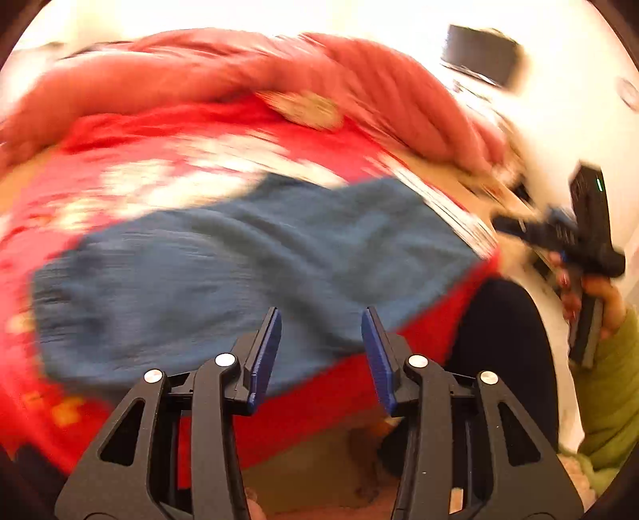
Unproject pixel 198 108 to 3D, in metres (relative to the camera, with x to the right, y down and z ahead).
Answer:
(-0.289, -0.352, 0.463)

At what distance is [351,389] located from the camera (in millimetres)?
185

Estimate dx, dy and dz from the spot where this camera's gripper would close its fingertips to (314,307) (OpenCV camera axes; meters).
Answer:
(-0.003, 0.004, 0.054)

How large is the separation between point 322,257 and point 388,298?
0.070 metres

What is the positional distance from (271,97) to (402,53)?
0.385 meters

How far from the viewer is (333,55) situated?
567mm

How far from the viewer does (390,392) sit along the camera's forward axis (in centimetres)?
6.7

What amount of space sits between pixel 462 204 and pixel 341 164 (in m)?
0.288

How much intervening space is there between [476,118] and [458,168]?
207 millimetres

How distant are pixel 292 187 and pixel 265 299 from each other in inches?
6.28

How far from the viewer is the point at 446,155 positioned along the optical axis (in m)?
0.625

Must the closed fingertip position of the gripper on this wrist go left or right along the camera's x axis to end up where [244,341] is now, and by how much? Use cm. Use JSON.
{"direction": "left", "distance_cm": 3.0}

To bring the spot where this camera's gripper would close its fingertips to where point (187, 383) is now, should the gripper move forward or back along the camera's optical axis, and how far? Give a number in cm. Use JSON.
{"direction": "back", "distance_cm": 6.4}

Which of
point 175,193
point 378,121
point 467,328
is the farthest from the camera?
point 378,121

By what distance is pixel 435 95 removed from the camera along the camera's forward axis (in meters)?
0.476

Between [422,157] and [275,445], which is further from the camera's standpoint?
[422,157]

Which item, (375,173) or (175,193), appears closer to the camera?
(175,193)

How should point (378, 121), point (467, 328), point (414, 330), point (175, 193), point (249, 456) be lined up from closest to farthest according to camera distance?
point (249, 456)
point (414, 330)
point (467, 328)
point (175, 193)
point (378, 121)

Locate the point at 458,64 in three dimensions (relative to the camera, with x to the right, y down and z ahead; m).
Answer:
(1.215, -1.653, 1.387)

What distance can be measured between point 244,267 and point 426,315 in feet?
0.592

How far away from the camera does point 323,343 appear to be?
16.7cm

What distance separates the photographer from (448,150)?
1.983 feet

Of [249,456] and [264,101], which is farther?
[264,101]

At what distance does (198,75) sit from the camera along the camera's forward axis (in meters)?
0.442

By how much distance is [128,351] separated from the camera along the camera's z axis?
106 mm

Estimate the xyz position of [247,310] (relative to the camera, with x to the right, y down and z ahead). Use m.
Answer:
(-0.051, 0.039, 0.167)

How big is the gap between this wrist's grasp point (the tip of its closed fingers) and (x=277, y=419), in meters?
0.096
